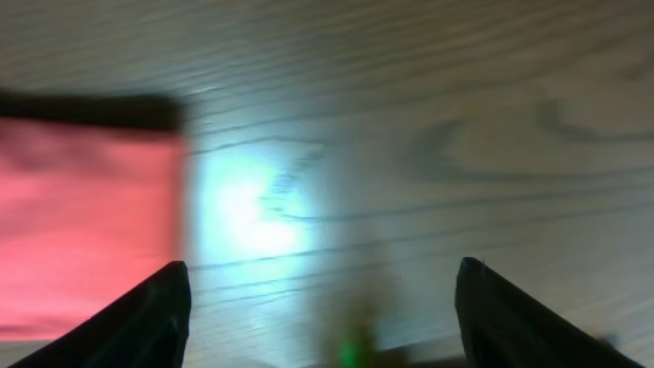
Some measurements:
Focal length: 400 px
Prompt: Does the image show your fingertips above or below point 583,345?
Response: above

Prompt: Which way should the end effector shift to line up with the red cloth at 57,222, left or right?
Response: left

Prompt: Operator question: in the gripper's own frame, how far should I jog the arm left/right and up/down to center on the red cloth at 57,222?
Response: 145 millimetres to the left, then 56 millimetres down

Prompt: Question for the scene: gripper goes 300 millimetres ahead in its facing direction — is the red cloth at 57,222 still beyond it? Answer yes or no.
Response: no

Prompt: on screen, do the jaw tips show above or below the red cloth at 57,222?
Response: below

